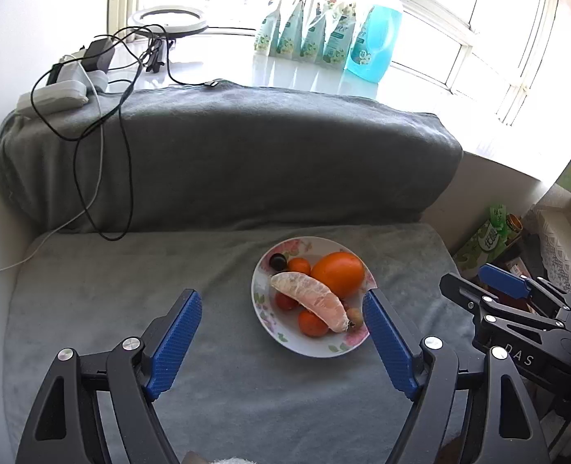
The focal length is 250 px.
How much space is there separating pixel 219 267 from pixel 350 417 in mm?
271

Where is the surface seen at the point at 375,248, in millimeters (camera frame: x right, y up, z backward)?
(158, -30, -427)

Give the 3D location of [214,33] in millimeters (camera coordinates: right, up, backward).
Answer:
(-262, 739, -697)

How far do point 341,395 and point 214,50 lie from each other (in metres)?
0.745

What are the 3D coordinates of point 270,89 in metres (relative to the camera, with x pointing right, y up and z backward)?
(-0.022, 0.208, -0.327)

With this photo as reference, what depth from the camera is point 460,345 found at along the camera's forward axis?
1.052 feet

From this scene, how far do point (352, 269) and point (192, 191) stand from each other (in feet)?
0.810

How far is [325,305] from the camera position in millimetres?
282

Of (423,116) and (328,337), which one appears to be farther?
(423,116)

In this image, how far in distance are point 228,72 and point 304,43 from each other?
0.287m

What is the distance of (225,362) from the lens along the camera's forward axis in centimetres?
27.1

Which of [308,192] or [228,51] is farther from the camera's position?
[228,51]

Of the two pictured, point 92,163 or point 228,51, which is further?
point 228,51

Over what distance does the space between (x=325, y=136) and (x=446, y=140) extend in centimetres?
24.9

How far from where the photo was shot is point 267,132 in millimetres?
299

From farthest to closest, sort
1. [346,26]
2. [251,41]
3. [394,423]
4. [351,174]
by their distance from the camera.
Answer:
[251,41] > [346,26] > [351,174] > [394,423]

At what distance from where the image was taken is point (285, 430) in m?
0.226

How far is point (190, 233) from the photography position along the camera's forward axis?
1.235 ft

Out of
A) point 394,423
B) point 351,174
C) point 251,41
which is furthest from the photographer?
point 251,41

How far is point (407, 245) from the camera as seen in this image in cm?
44.5

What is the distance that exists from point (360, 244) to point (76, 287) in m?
0.469

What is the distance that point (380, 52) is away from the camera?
18.88 inches

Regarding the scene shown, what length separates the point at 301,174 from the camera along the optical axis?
1.197 ft
